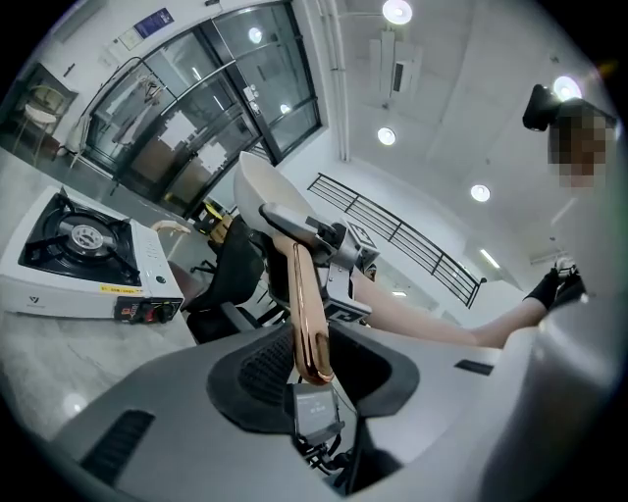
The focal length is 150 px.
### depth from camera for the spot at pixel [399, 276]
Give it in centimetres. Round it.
It's about 336 centimetres away.

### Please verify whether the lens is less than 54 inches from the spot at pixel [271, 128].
no

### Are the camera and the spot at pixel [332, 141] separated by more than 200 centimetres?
yes

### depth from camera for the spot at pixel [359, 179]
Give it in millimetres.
Roughly 4112 millimetres from the viewpoint.

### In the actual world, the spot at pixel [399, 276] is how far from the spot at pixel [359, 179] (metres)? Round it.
It comes to 3.00 metres.

